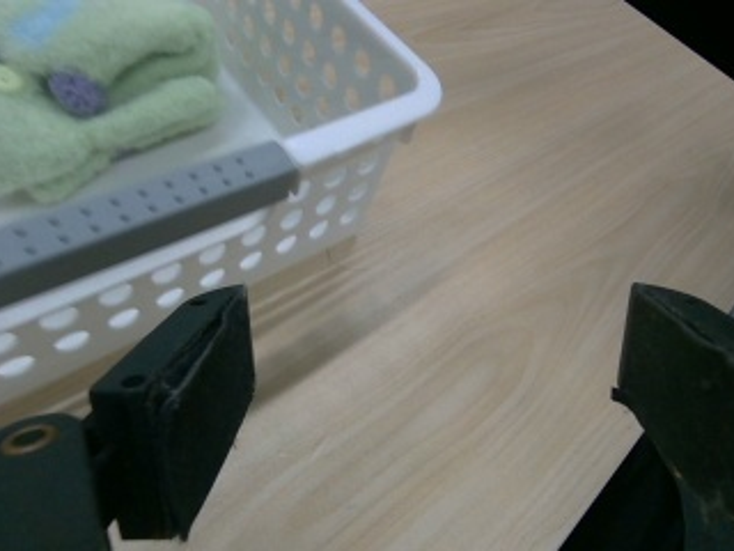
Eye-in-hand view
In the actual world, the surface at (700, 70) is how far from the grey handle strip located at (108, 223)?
The surface at (700, 70) and the grey handle strip located at (108, 223) sit about 50.4 cm from each other.
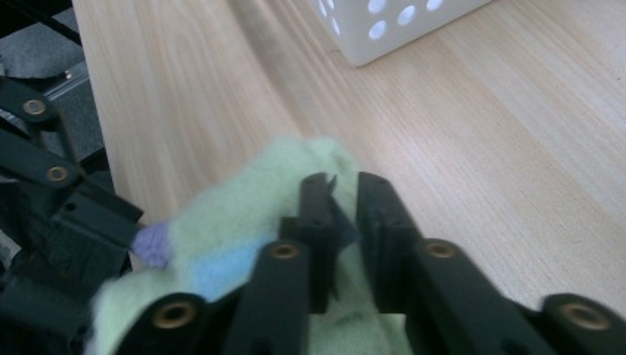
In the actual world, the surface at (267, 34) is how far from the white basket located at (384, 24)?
The surface at (267, 34) and the white basket located at (384, 24) sit about 7.7 cm from each other.
